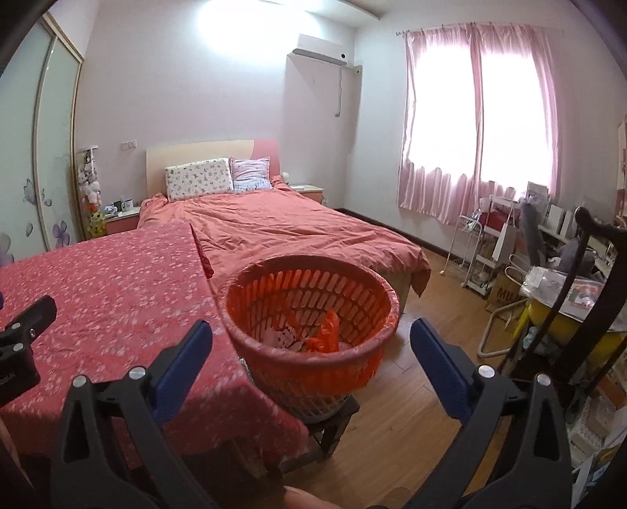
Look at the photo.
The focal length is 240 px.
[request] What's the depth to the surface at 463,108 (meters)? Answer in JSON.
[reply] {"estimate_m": 1.669}
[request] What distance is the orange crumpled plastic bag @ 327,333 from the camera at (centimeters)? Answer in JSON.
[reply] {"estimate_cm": 39.3}
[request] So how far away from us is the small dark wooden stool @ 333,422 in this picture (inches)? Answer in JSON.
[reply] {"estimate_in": 16.6}
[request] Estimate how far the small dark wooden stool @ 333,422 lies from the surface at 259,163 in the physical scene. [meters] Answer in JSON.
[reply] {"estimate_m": 2.561}
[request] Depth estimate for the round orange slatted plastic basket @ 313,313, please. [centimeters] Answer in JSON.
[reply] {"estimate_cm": 53.0}
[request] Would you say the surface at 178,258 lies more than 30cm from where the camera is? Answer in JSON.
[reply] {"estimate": true}
